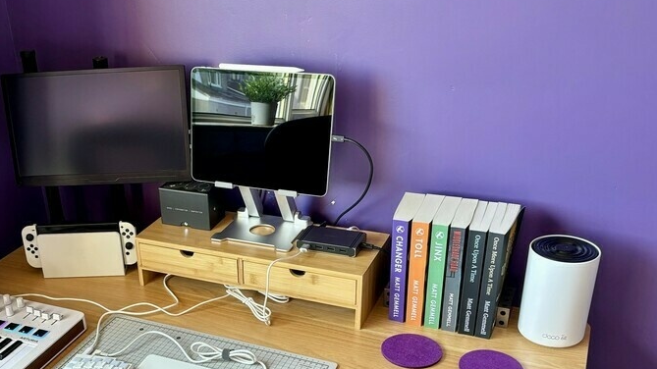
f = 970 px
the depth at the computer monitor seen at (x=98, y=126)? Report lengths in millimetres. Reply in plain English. Along the camera's viewing axis, the computer monitor seen at (x=98, y=126) is 1698 mm out.
